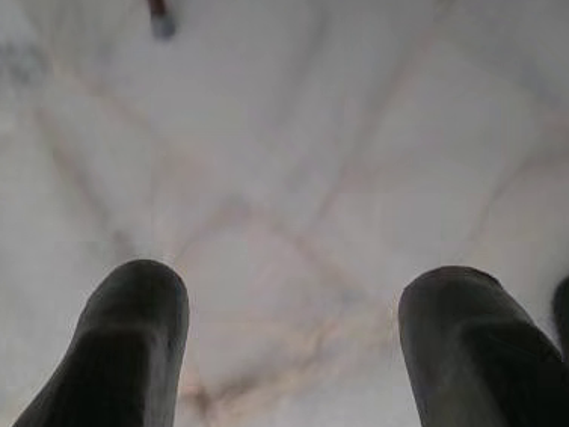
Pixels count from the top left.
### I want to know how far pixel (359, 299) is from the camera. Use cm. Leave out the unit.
63.3

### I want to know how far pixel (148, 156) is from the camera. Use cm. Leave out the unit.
71.6

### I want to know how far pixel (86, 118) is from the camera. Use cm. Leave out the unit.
74.8

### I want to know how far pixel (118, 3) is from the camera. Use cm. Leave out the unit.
74.2

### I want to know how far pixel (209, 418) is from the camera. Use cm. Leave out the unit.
67.6

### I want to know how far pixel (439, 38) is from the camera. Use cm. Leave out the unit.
62.7

